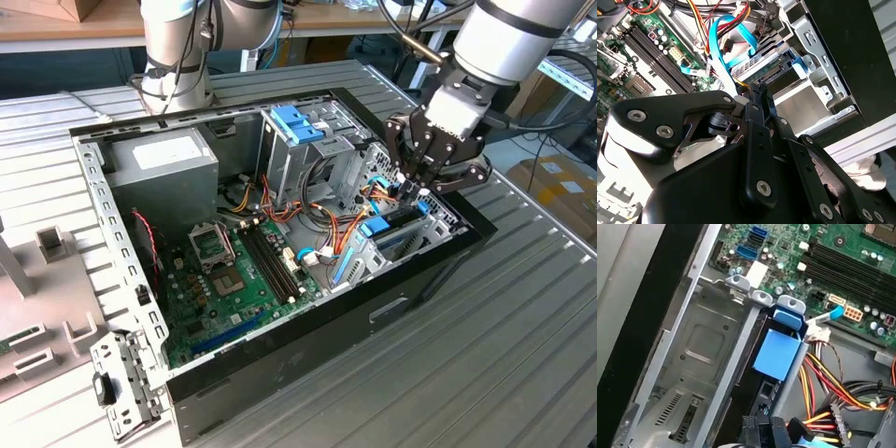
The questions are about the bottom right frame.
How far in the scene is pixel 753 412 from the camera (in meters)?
0.188

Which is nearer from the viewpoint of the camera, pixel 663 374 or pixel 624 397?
pixel 624 397

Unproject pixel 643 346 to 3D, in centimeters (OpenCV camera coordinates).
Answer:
(-5.5, 0.6, 16.3)

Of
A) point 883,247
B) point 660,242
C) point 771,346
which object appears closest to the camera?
point 660,242

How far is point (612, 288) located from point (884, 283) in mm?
291

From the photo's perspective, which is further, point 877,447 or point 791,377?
point 877,447

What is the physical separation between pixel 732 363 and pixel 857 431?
0.726 ft

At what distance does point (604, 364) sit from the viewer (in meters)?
0.339

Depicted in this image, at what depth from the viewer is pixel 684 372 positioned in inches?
13.19

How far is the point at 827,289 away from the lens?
31.8cm

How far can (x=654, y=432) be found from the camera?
215 millimetres

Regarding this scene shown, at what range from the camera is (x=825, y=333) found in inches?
12.67

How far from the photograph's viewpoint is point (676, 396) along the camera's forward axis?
30.5 centimetres

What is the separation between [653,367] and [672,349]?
0.165 m

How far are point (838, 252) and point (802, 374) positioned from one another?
0.134 m

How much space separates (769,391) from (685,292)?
7.8 centimetres

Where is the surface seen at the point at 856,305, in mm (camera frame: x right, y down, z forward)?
(116, -32, 319)

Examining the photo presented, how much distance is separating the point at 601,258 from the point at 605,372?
0.701 feet

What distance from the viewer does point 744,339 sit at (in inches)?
7.24

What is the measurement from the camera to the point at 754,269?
10.20 inches

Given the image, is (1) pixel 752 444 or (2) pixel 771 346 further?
(2) pixel 771 346

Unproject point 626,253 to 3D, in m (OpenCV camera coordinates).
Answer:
(-0.133, -0.092, 0.329)

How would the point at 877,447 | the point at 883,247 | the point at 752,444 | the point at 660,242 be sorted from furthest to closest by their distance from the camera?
the point at 883,247 > the point at 877,447 > the point at 660,242 > the point at 752,444
